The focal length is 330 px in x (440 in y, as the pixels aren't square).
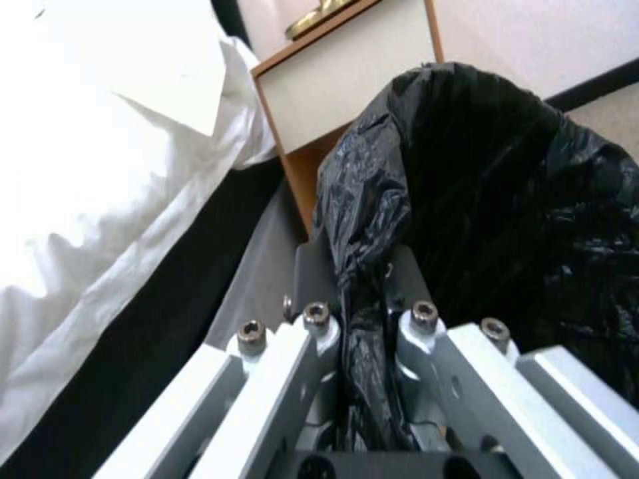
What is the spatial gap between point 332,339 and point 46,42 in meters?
0.510

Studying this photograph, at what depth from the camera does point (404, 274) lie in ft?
0.360

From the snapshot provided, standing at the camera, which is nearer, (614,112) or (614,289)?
(614,289)

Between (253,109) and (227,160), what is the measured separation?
10.6 centimetres

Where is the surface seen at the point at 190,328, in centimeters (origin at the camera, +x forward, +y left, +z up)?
(50.1, 20.0, -10.5)

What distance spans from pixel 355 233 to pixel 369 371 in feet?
0.110

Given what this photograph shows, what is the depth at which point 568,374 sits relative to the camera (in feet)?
0.232

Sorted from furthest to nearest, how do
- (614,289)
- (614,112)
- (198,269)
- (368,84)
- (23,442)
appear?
(614,112), (368,84), (198,269), (23,442), (614,289)

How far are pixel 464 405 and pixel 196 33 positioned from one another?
502 millimetres

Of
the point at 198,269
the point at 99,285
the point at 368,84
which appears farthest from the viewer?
the point at 368,84

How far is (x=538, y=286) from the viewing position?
21.0 centimetres

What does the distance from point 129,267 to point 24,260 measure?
4.35 inches

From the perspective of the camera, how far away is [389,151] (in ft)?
0.376

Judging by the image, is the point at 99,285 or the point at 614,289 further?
the point at 99,285

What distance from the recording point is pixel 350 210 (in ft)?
0.367

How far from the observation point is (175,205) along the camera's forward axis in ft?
1.535

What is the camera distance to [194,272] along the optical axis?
1.760 feet

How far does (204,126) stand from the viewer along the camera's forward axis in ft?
1.552

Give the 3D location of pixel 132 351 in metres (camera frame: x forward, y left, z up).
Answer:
(0.402, 0.233, -0.107)

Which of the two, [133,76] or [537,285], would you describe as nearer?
[537,285]

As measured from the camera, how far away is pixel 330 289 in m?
0.108

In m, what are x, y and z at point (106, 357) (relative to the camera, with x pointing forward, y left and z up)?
(0.369, 0.244, -0.104)

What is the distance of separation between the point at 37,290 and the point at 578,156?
1.347 feet
